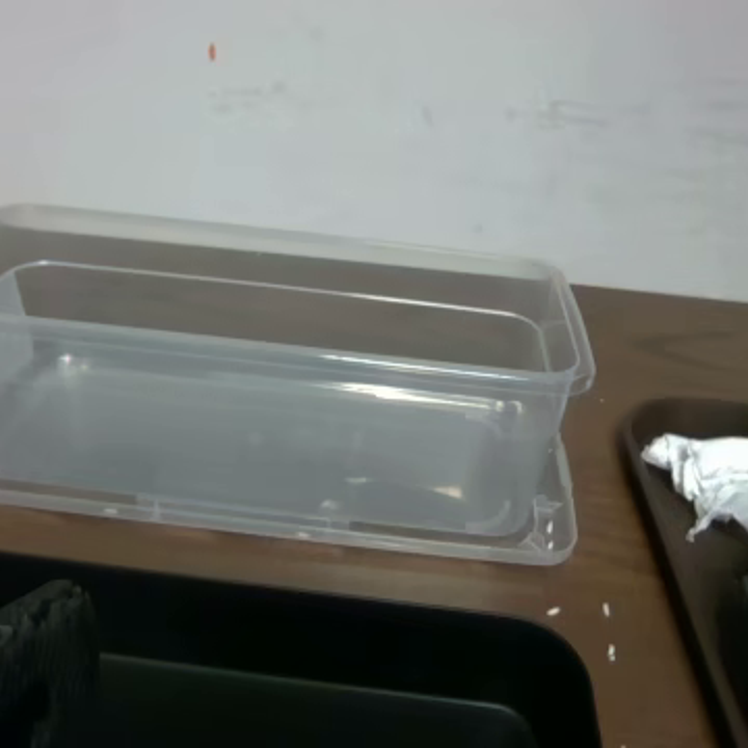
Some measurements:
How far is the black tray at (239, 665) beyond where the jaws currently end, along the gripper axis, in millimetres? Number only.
114

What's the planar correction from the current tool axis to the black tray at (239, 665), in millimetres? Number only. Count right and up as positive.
[-63, -144]

